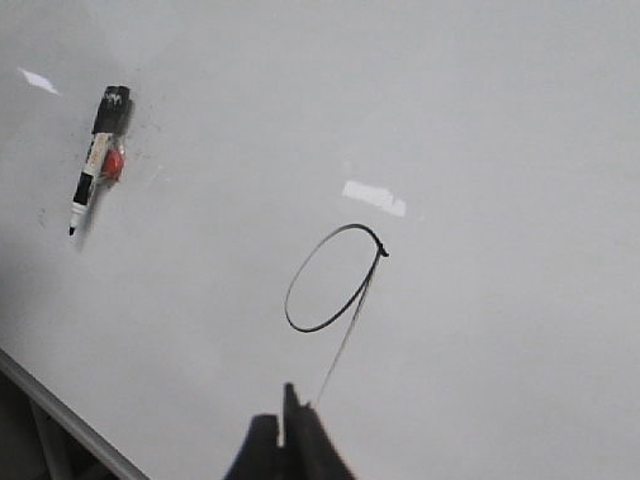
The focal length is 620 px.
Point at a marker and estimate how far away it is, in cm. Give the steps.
Position in the image: (112, 110)
Endpoints: (78, 225), (119, 87)
Apparent span = sqrt((119 - 78)^2 + (225 - 87)^2) = 144 px
Actual span ≈ 12.9 cm
Distance = focal length * actual span / apparent span = 620 * 12.9 / 144 = 55.5 cm
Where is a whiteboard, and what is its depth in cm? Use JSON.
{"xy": [501, 402], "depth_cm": 36.4}
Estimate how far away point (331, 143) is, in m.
0.445
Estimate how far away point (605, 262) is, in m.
0.338
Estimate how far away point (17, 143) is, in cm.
67.0
